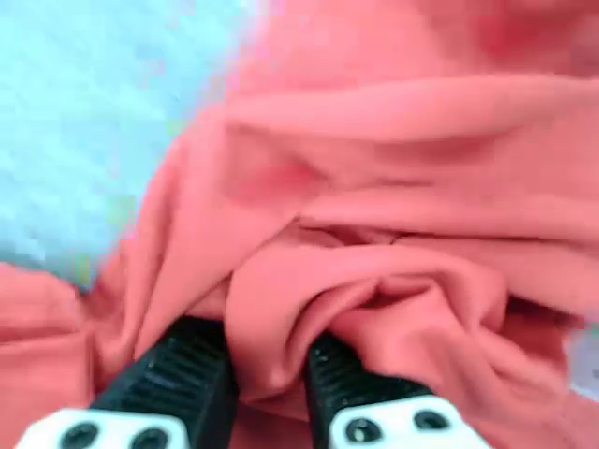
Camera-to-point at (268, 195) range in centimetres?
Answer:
10.1 cm
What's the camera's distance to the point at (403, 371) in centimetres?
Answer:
8.6 cm
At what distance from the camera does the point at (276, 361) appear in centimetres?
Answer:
10.1 cm
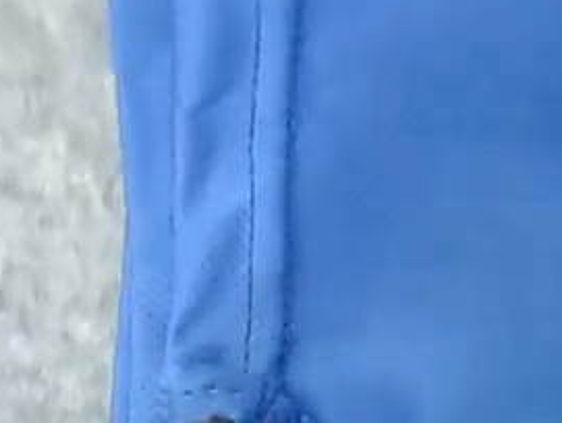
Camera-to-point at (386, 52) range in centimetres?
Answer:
14.1 cm
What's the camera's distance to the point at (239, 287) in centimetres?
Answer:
14.6 cm
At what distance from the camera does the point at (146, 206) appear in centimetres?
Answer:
15.0 cm
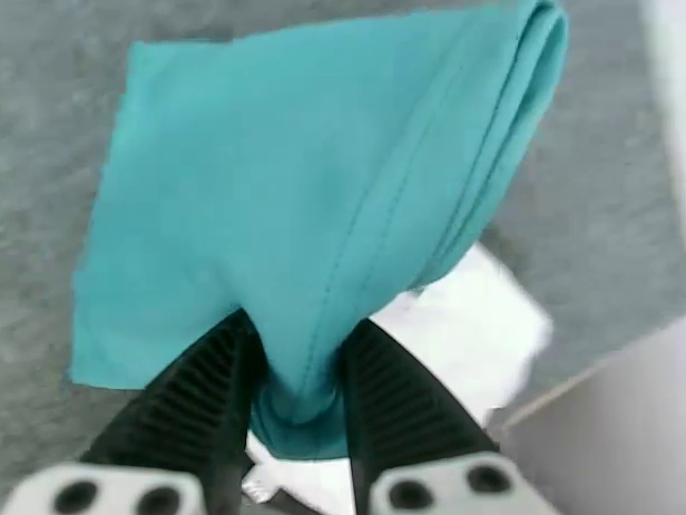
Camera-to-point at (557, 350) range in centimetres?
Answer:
33.7 cm
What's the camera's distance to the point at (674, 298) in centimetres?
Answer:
36.0 cm
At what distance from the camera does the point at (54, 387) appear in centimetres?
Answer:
23.4 cm
